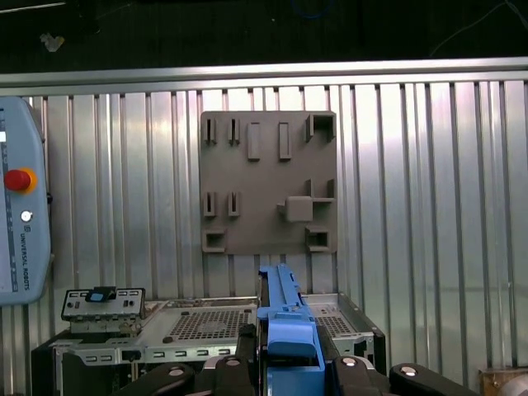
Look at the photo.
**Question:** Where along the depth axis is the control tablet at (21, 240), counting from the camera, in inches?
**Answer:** That's 17.8in.

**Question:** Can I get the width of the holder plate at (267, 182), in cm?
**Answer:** My estimate is 20.2cm.

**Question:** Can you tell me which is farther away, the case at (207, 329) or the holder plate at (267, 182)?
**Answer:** The holder plate sits farther back.

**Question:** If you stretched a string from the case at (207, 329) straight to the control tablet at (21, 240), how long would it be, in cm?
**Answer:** Estimated: 30.2cm.

